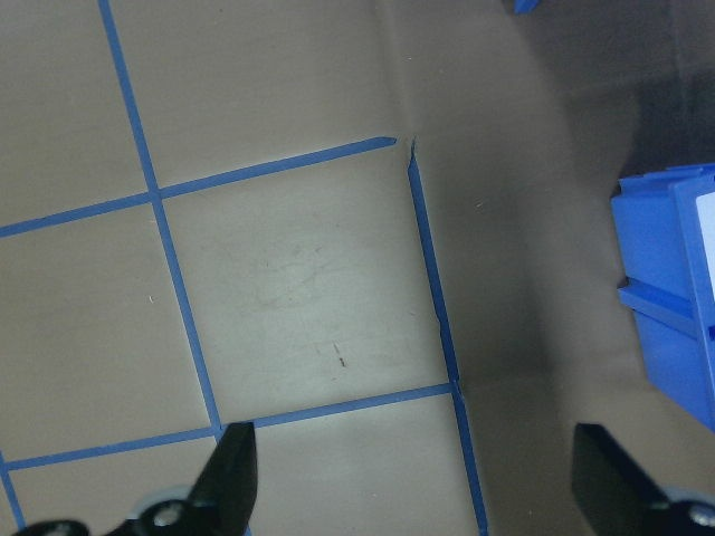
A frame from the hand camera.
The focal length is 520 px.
Less than 1 meter from the camera: is that where the surface at <249, 269> is?
Answer: Yes
What's the depth to the surface at <342, 346>?
Answer: Roughly 0.499 meters
Distance from the surface at <249, 269> to the surface at <79, 72>?
Answer: Roughly 0.240 meters
distance from the surface at <40, 146> to the surface at <91, 216>?
Answer: Roughly 0.080 meters
Checking: how far is the surface at <91, 216> from my camera right now?
Answer: Roughly 0.499 meters
Tell me the distance from the camera to the surface at <79, 72>.
Answer: Roughly 0.479 meters
Can you tell how far the surface at <40, 146> is from the camera?
Answer: Roughly 0.492 meters
Range to the surface at <143, 212>?
Answer: Roughly 0.494 meters
